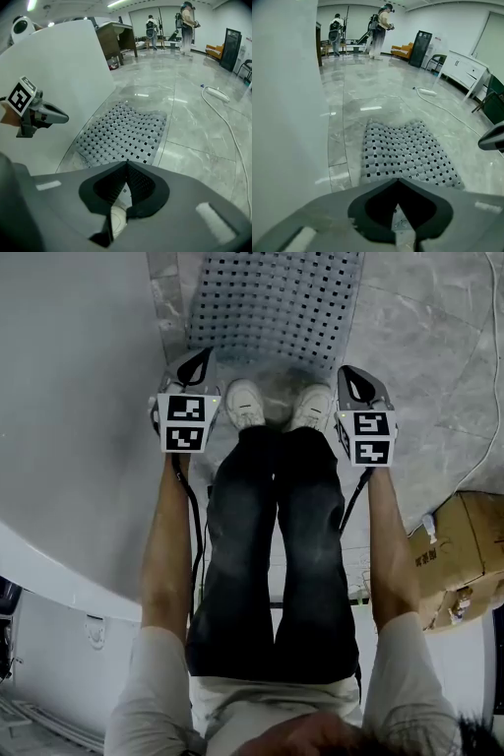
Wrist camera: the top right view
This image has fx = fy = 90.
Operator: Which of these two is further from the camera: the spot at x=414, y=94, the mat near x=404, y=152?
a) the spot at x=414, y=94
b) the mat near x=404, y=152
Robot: a)
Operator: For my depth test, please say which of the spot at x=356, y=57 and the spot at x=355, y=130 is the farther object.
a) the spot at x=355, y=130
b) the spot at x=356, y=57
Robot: b)
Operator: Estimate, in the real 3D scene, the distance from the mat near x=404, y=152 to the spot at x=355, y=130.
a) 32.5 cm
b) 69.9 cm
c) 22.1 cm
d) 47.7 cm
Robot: c)
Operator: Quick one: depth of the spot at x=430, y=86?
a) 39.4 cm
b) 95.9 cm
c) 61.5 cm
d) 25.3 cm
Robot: b)
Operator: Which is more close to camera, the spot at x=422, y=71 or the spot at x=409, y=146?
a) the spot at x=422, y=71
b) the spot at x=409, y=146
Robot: b)
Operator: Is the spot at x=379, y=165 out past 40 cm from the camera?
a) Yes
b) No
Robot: b)
